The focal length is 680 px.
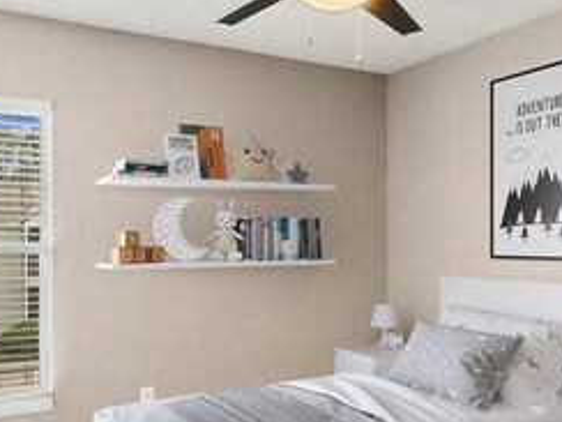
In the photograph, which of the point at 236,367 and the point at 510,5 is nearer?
the point at 510,5

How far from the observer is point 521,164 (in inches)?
149

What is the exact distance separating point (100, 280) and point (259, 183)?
110cm

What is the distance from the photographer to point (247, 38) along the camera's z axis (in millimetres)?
4133

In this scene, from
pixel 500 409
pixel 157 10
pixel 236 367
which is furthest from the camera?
pixel 236 367

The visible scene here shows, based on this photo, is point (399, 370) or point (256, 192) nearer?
point (399, 370)

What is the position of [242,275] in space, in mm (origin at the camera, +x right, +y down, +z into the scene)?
(-239, 425, 4396)

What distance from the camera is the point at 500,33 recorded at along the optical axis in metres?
3.97

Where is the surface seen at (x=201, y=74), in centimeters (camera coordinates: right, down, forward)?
(-49, -84, 430)

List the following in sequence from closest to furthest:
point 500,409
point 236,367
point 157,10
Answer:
point 500,409 → point 157,10 → point 236,367

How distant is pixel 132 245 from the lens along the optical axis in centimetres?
387

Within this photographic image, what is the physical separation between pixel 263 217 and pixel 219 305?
2.10ft

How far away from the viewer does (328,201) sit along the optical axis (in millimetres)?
4723

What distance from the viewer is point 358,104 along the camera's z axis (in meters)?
4.88

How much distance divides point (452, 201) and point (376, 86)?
1135 millimetres

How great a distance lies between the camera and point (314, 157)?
4686mm

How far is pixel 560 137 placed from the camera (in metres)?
3.57

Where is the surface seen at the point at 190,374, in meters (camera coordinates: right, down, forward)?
(-0.56, 1.02, 4.18)

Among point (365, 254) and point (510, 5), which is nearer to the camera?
point (510, 5)

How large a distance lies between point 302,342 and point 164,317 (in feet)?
3.31

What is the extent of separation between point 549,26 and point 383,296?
218 centimetres

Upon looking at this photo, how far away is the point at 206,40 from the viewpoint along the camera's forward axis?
166 inches

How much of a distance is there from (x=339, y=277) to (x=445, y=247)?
0.80m
